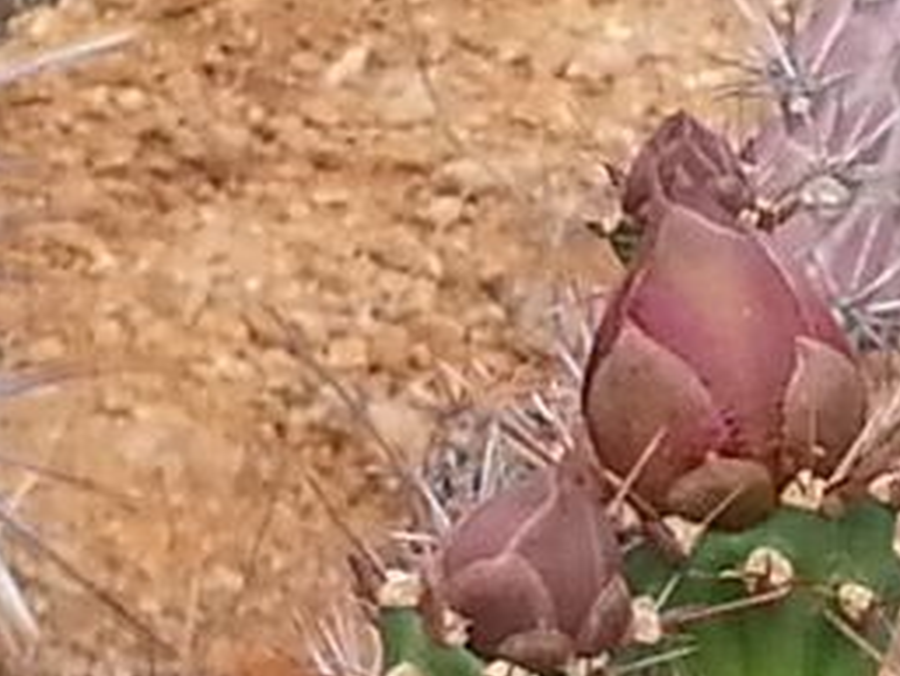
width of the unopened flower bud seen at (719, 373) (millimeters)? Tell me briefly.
To fit around the unopened flower bud seen at (719, 373), the fingers should spread 20 mm.
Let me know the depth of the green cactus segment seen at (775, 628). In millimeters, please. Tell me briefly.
The green cactus segment seen at (775, 628) has a depth from the camera of 300 mm.
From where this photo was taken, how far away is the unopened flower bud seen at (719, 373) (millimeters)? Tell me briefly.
From the lens, the unopened flower bud seen at (719, 373) is about 295 mm away.
